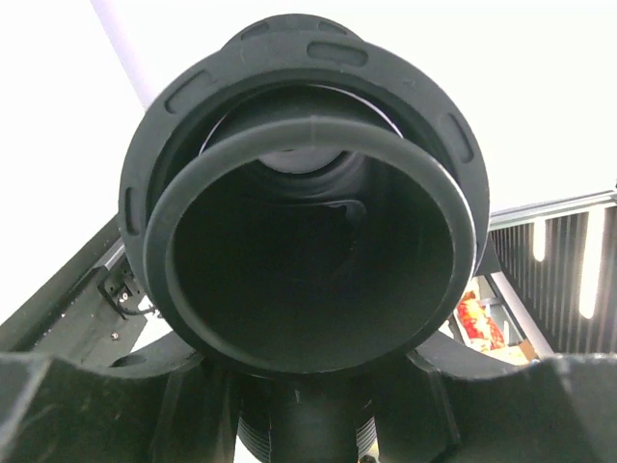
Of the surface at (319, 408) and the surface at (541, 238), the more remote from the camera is the surface at (541, 238).
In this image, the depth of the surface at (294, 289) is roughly 10.6 cm.
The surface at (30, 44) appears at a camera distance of 48.7 cm.
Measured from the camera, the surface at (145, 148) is 7.1 cm away.
